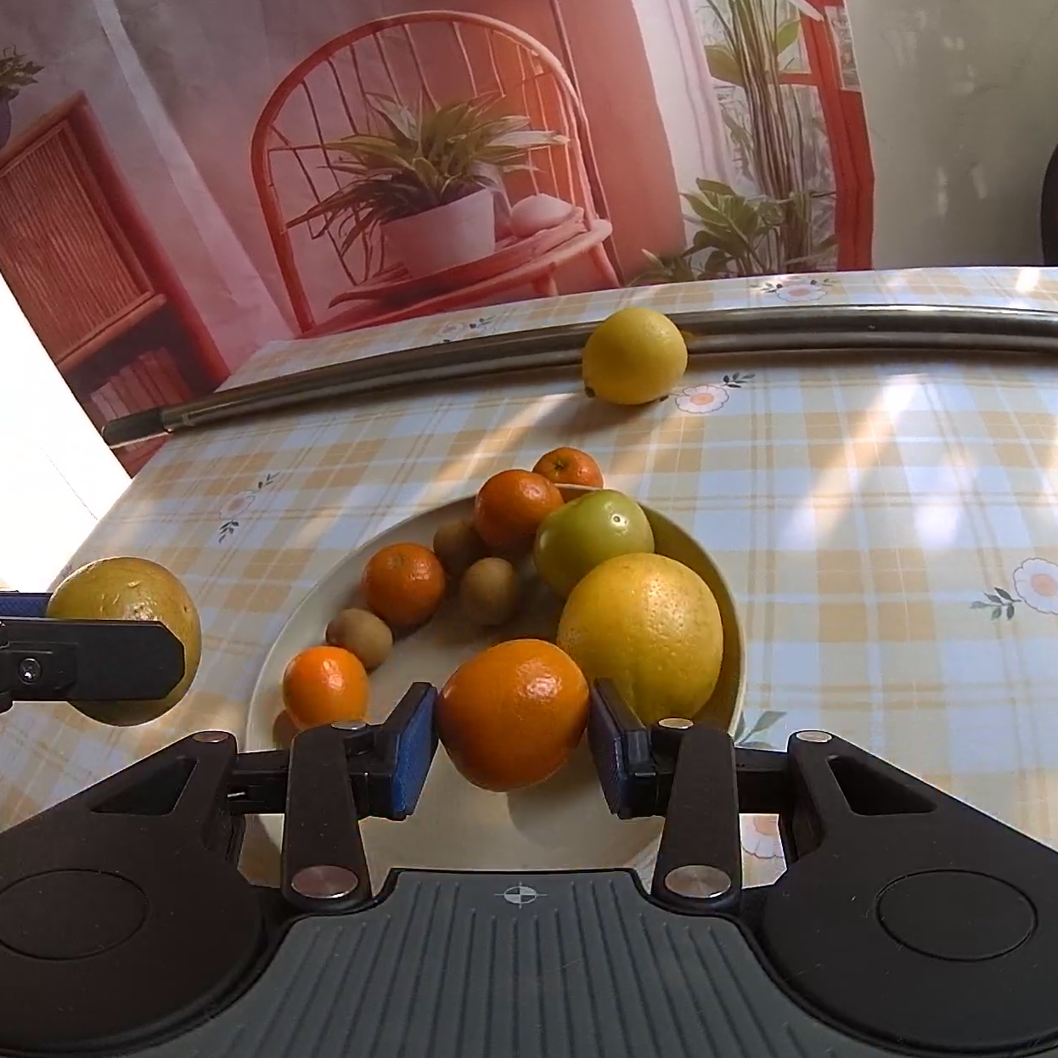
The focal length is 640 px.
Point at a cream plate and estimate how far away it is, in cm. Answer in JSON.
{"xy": [553, 825], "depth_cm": 19.5}
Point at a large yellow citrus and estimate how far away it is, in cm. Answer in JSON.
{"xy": [119, 588], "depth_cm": 14.3}
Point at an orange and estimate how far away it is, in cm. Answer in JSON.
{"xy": [510, 715], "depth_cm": 12.5}
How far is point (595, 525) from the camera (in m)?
0.234
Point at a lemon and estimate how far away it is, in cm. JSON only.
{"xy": [643, 619], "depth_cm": 18.6}
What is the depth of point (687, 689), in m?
0.181
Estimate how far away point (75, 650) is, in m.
0.114
